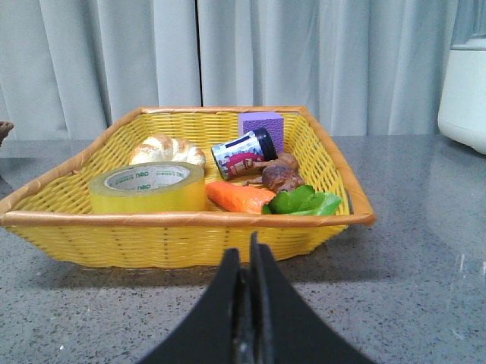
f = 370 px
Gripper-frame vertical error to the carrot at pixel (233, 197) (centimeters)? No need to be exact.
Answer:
8 cm down
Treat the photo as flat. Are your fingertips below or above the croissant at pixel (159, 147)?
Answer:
Below
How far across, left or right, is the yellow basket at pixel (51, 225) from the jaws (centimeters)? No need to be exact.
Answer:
14 cm to the left
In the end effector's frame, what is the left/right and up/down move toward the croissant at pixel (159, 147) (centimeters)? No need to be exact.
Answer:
11 cm to the left; 7 cm down
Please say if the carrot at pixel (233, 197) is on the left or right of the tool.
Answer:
Left
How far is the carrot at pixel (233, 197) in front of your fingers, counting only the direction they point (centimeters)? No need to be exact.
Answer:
24 cm
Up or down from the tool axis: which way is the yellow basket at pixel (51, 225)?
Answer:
Down
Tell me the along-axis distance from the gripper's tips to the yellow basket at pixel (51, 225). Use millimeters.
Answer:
138 mm
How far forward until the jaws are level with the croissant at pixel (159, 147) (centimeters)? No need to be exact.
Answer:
38 cm
